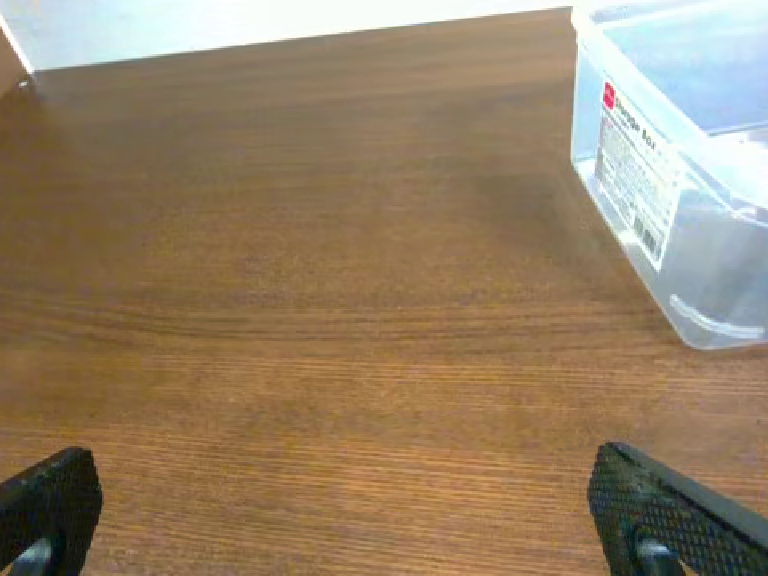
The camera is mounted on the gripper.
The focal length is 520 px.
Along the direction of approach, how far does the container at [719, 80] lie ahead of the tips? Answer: Close to 265 mm.
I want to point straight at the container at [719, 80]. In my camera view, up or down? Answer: Up from the camera's view.
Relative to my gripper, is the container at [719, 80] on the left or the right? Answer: The answer is right.
